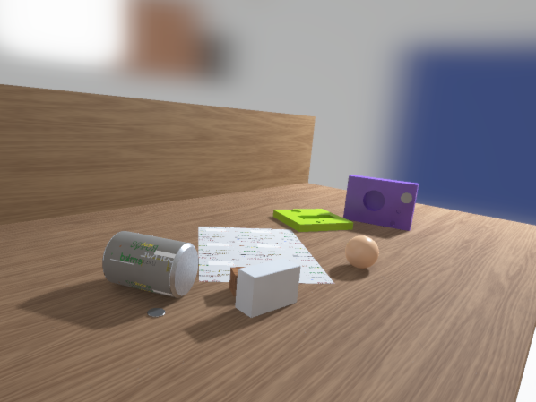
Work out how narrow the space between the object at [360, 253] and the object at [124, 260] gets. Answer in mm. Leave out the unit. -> 270
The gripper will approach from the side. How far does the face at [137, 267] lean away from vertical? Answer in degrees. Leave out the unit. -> 12
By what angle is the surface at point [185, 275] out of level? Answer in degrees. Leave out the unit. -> 90
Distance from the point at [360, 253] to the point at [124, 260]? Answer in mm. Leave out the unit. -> 379
